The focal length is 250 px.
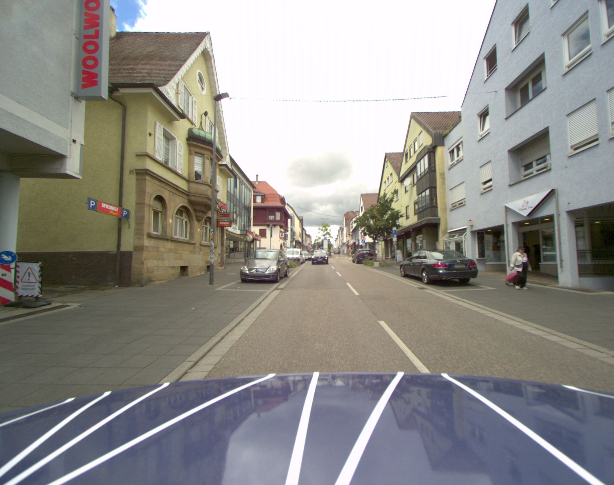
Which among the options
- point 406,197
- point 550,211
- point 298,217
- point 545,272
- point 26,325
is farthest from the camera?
point 298,217

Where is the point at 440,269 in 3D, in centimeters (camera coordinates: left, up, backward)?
(-527, -107, -953)

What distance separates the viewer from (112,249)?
993 cm

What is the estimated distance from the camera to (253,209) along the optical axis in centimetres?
3722

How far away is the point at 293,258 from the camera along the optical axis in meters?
24.7

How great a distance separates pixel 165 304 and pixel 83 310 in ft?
6.20

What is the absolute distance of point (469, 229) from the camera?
14369mm

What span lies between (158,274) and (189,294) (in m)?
2.74

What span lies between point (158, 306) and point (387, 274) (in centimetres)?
1236

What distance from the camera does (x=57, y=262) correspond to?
389 inches

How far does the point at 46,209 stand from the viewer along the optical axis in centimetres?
1010

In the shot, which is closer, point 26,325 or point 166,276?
point 26,325

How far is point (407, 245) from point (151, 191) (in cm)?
2306

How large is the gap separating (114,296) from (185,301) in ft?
8.10

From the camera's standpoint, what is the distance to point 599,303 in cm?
655

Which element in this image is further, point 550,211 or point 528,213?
point 528,213

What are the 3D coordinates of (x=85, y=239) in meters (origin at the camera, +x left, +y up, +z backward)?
(8.49, 0.11, -10.01)

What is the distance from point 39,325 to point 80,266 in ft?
16.7

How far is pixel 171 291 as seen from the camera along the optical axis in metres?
9.73

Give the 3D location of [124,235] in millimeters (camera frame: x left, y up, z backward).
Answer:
(6997, 271, -9909)

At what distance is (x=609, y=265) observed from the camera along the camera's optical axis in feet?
32.4

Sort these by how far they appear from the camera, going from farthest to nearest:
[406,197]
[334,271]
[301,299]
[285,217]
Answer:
[285,217] > [406,197] > [334,271] > [301,299]

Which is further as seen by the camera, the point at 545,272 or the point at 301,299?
the point at 545,272
